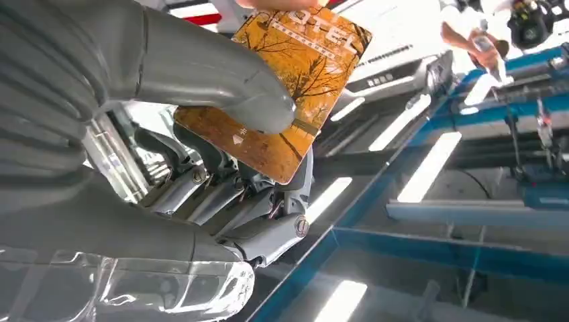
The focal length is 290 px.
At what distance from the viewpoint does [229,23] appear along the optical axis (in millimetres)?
1260

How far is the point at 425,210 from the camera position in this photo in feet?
7.914

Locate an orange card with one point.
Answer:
(296,88)
